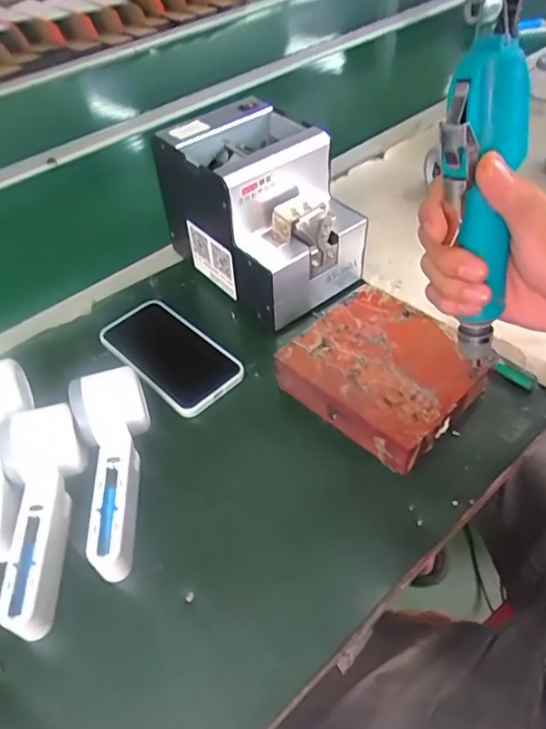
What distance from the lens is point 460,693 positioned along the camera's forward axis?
45.0cm

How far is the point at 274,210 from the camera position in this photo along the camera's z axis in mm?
499

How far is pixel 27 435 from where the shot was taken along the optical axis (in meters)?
0.42

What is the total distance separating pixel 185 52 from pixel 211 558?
1249 millimetres

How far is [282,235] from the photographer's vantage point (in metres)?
0.51

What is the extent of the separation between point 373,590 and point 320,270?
0.951 ft

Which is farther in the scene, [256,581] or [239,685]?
[256,581]

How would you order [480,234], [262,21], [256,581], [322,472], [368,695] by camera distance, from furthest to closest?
[262,21] → [368,695] → [322,472] → [256,581] → [480,234]

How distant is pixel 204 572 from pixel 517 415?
0.930 ft

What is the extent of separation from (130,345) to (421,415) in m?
0.28

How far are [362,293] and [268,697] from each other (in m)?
0.34

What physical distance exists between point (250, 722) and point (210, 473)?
0.550ft

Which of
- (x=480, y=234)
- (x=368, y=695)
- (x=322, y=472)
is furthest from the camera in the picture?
(x=368, y=695)

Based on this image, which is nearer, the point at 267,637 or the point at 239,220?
the point at 267,637

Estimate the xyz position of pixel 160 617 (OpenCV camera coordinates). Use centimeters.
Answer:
(-7.5, 16.9, 36.6)

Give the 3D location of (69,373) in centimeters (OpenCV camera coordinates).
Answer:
(-18.9, 0.9, 50.7)

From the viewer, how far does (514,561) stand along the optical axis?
572 mm

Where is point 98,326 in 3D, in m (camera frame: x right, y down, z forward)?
(-0.172, -0.038, 0.539)

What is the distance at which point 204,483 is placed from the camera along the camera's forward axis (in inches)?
16.61

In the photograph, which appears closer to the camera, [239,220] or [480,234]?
[480,234]

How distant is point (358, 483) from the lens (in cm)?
42.0

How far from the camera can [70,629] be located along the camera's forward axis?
0.36 meters

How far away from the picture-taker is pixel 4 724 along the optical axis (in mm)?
326
